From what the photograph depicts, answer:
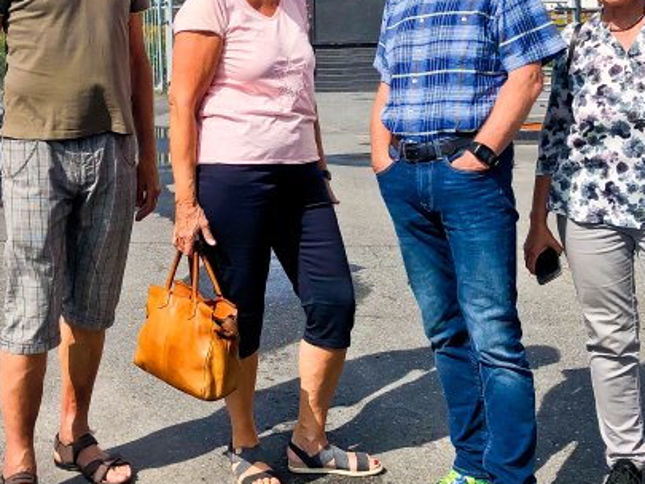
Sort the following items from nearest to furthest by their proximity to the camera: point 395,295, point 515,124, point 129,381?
point 515,124 < point 129,381 < point 395,295

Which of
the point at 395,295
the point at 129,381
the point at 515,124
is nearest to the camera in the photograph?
the point at 515,124

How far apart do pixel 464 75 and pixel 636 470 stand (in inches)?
54.3

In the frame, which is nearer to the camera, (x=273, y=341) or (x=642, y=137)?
(x=642, y=137)

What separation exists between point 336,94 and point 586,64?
22.2 meters

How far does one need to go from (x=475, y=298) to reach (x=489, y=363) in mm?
200

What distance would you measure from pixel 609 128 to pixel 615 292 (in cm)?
50

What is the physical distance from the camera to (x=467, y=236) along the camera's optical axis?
309 centimetres

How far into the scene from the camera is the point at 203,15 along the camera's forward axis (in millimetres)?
3210

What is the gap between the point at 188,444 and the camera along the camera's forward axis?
398 cm

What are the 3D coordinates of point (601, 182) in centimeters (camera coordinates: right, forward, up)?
(83, 317, 18)

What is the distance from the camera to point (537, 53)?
9.78 feet

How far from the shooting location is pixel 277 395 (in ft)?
14.8

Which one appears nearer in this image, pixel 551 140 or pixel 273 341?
pixel 551 140

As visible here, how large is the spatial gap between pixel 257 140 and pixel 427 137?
1.80 ft

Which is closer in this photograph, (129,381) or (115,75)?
(115,75)

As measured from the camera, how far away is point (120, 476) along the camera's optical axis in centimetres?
360

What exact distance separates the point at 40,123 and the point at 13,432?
96 centimetres

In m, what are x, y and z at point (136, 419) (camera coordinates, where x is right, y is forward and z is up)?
(-0.72, 4.25, -0.69)

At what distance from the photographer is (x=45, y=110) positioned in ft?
10.6

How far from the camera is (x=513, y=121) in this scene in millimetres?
2984

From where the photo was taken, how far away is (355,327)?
18.0 ft

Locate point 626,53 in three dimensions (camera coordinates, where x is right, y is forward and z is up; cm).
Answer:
(89, 311, 55)
